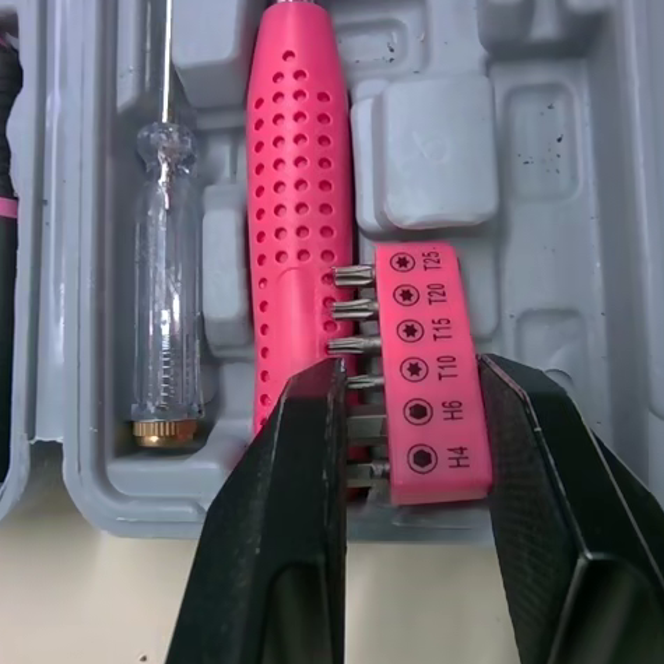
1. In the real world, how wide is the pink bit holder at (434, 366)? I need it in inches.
0.7 in
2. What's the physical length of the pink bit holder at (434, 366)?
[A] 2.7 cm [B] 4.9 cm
B
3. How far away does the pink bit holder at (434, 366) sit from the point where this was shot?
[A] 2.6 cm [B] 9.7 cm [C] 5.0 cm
B
